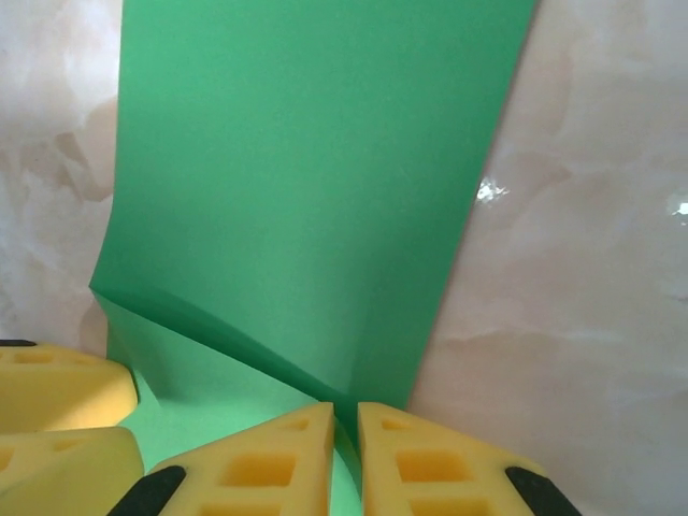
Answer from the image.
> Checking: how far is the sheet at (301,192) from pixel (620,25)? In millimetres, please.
Around 62 millimetres
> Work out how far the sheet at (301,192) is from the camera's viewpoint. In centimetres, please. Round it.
Around 9 centimetres
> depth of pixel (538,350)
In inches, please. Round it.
Around 3 inches
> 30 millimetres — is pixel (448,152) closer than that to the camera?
No
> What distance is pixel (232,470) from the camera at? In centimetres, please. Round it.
Around 7 centimetres
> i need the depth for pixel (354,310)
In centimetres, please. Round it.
Around 9 centimetres
